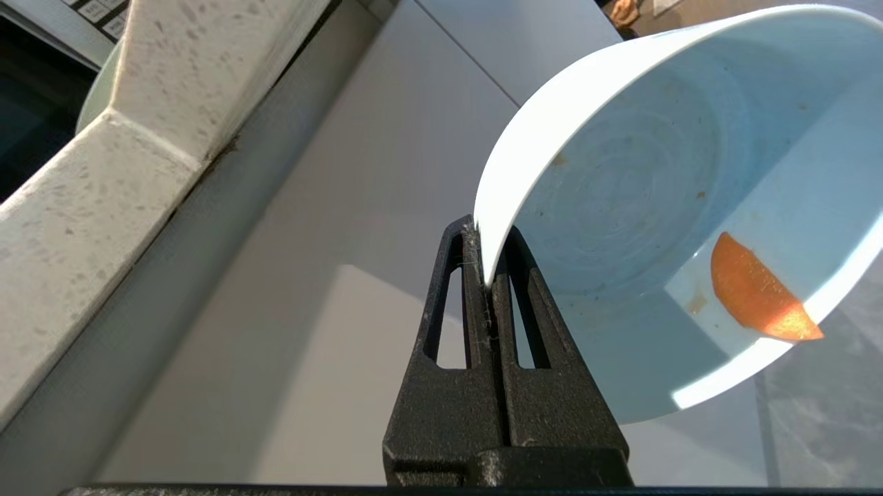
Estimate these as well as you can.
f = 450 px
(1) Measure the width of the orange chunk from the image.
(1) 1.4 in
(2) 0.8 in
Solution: (2) 0.8 in
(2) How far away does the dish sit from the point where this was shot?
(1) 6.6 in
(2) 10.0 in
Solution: (1) 6.6 in
